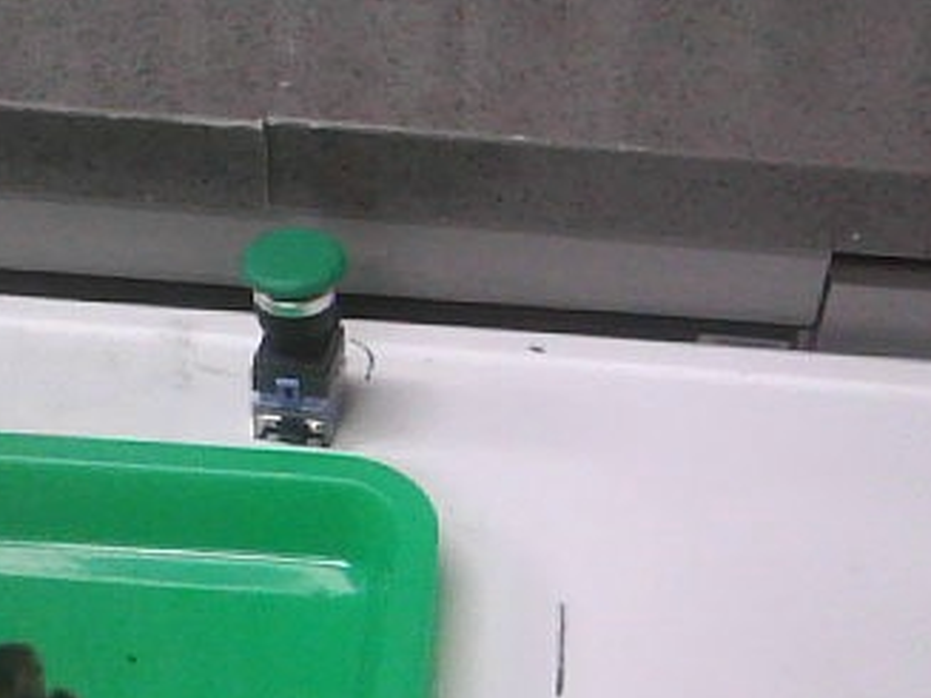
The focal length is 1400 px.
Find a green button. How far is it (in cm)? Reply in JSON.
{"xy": [294, 263], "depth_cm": 49.4}
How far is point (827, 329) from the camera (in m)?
0.590
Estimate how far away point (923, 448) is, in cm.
54.3
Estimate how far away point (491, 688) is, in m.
0.444
